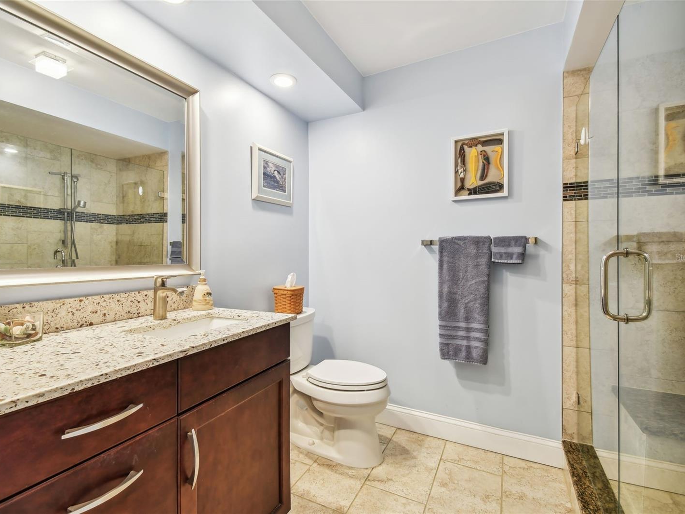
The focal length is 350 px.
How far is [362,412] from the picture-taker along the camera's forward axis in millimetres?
1737

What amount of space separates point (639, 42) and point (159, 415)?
185cm

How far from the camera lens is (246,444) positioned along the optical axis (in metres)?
1.16

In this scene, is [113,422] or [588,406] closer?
[113,422]

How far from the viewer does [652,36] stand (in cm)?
107

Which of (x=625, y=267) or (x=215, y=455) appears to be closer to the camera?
(x=215, y=455)

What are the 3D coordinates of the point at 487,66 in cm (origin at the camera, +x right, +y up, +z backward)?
(84, 111, -204)

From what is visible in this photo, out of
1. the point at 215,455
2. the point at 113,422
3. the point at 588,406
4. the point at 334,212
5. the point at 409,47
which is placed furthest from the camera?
the point at 334,212

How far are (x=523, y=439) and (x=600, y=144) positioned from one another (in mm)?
1544

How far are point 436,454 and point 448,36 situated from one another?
7.75 ft

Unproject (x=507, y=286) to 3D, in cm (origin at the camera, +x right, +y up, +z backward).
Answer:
(93, -16, -198)

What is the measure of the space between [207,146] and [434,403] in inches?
77.6

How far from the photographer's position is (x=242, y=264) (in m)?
1.92

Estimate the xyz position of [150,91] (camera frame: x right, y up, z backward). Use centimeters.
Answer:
(-83, 71, -146)

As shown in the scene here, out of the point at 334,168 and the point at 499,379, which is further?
the point at 334,168

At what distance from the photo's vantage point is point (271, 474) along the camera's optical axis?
1305 mm

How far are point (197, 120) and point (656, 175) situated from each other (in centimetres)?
175

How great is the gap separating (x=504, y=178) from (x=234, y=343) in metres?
1.67

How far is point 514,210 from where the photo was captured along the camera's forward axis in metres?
1.96

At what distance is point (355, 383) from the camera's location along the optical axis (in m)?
1.75

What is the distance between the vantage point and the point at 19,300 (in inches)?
41.4

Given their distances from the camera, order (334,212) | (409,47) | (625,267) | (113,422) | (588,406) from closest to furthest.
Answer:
(113,422) → (625,267) → (588,406) → (409,47) → (334,212)

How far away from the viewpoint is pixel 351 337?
2419 mm
